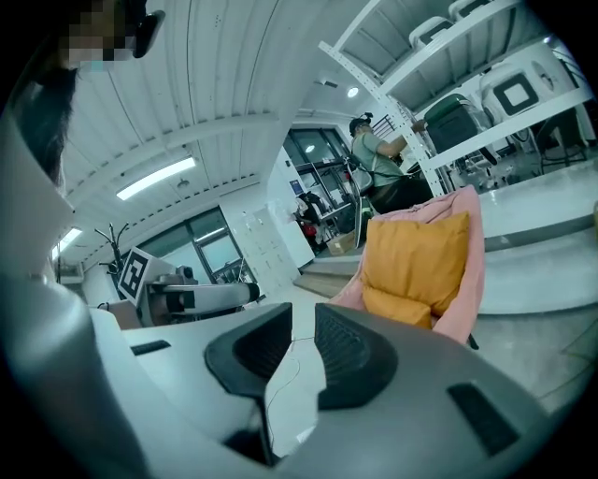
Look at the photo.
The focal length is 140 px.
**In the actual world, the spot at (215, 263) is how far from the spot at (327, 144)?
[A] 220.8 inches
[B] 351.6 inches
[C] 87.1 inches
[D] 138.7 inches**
A

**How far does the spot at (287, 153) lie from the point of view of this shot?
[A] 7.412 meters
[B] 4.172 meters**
B

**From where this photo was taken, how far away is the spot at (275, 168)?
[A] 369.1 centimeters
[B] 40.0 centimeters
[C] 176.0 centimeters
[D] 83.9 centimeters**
A

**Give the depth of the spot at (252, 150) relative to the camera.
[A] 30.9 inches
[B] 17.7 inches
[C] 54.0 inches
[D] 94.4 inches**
D

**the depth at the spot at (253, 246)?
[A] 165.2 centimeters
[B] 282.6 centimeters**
B

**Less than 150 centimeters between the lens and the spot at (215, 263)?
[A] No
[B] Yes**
A

